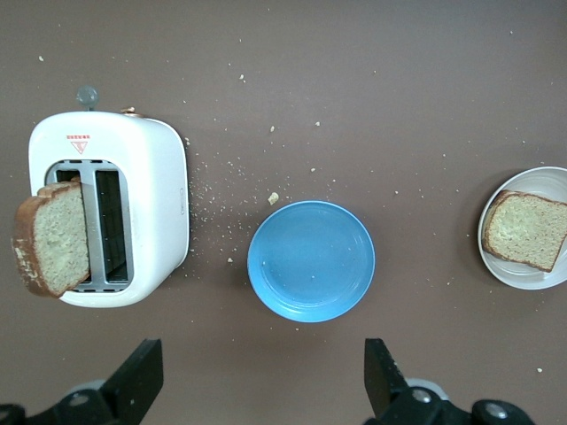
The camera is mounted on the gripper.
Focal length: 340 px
If I add a logo on one half, which half keeps it off the toaster, left or right? -> right
Would rotating the camera to the right push the toaster further from the centre of view? -> yes
